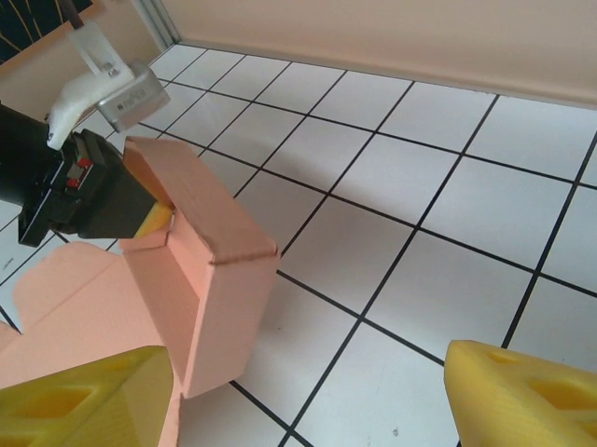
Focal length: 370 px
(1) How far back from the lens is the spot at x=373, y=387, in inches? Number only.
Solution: 11
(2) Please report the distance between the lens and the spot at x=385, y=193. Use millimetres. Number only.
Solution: 370
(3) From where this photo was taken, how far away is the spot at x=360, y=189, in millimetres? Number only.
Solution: 382
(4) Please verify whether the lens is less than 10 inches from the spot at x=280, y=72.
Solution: Nope.
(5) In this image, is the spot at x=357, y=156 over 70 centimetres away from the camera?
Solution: Nope.
